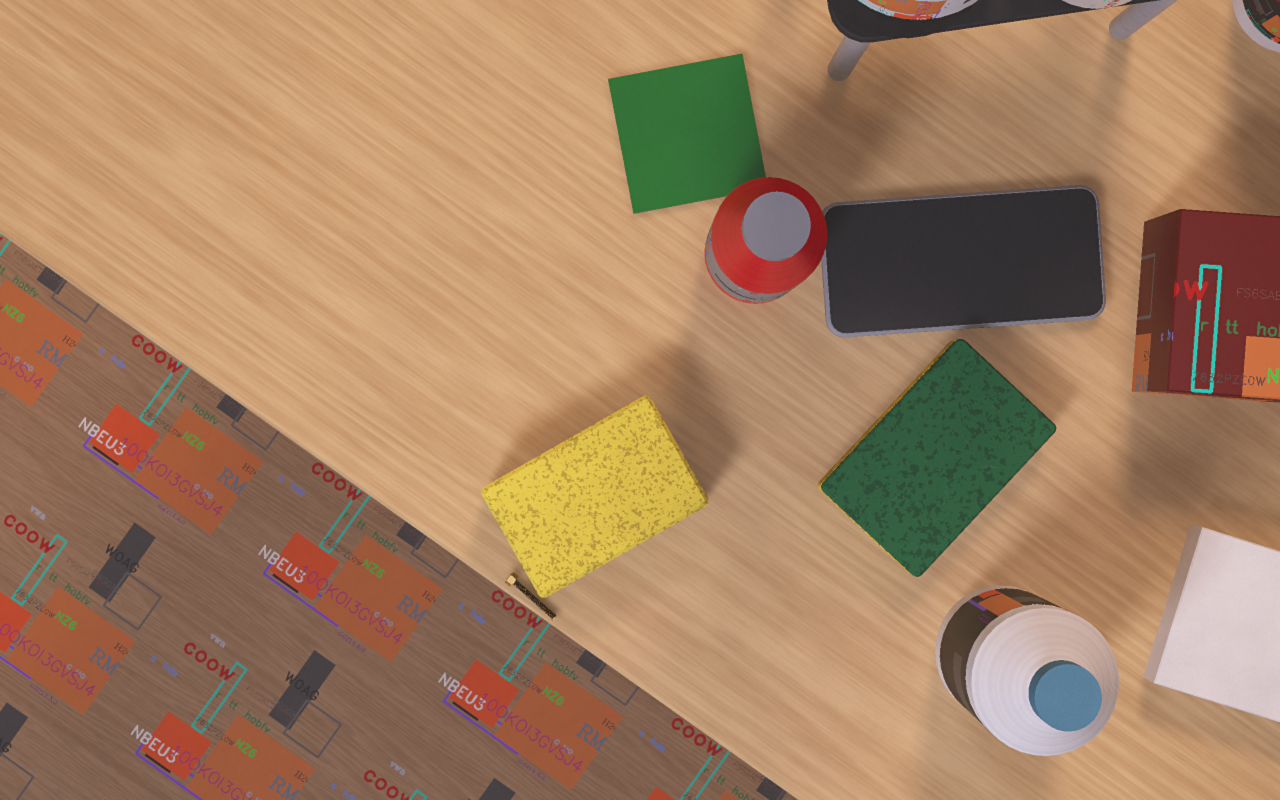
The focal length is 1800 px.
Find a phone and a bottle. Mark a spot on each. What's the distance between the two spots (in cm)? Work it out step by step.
Phone: pixel (963, 261), depth: about 94.2 cm
Bottle: pixel (765, 240), depth: about 80.2 cm
Difference across the image: about 11.3 cm
Depth difference = 94.2 - 80.2 = 14.0 cm
Straight-line distance = sqrt(difference across the image^2 + depth difference^2) = sqrt(11.3^2 + 14.0^2) = 18.0 cm
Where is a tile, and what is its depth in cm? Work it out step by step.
Location: (686, 132)
Edge pixels: (675, 66), (700, 200)
Apparent span = sqrt((700 - 675)^2 + (200 - 66)^2) = 136 px
Physical span: about 7.2 cm
Distance = focal length * physical span / apparent span = 1800 * 7.2 / 136 = 95.3 cm
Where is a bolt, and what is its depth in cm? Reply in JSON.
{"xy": [524, 590], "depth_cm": 94.5}
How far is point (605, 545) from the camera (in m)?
0.91
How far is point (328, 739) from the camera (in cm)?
167.6
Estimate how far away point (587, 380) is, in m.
0.95
